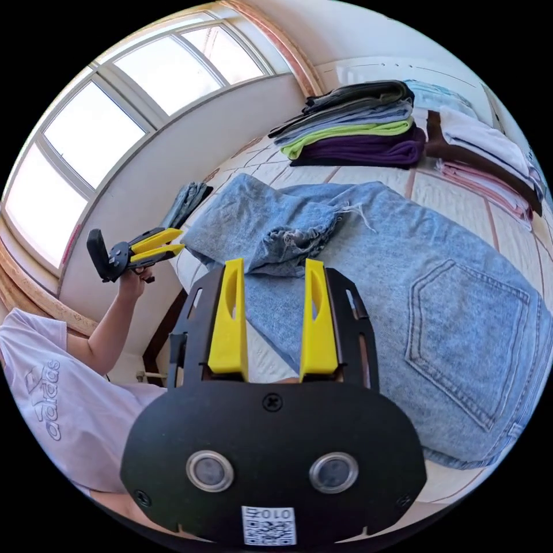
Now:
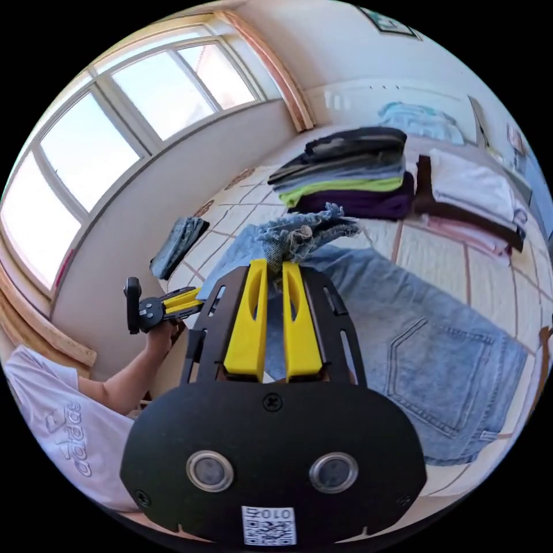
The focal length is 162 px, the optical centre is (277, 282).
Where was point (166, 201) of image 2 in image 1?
[171, 171]
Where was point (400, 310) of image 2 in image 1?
[420, 247]
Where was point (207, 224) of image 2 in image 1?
[211, 188]
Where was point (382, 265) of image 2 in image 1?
[393, 198]
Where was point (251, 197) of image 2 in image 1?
[256, 159]
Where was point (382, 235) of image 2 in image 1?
[393, 179]
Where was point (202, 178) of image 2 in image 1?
[208, 148]
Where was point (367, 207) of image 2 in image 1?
[375, 153]
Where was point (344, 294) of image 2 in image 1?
[349, 229]
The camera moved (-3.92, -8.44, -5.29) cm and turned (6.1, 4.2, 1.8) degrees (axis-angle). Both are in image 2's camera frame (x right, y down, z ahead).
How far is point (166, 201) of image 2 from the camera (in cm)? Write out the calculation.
Same point in image 1: (171, 171)
Lens distortion: too large to triangulate
Depth by eye ≈ 88.4 cm
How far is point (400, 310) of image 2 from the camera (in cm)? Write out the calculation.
Same point in image 1: (420, 247)
Lens distortion: too large to triangulate
Depth by eye ≈ 23.8 cm
